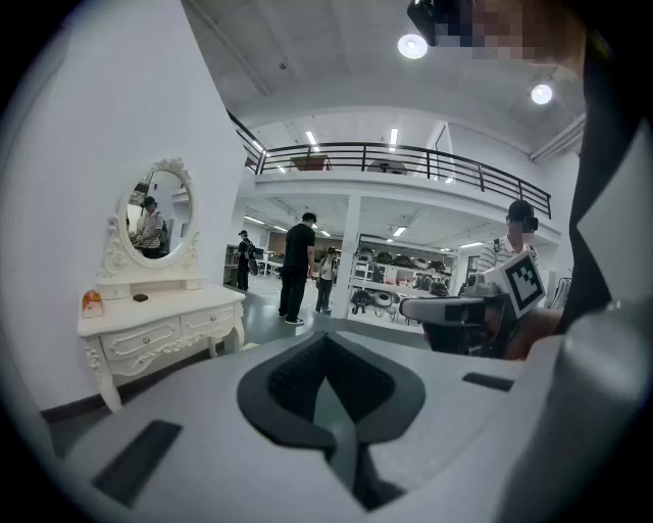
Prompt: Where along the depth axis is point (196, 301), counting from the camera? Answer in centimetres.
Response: 73.0 cm.

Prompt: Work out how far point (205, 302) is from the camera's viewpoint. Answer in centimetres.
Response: 75.4 cm.

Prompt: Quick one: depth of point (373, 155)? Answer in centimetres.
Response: 291.8 cm.

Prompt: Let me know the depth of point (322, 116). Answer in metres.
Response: 3.681 m.

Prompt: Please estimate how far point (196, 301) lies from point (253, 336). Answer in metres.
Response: 1.249 m.

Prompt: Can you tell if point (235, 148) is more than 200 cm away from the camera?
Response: No.

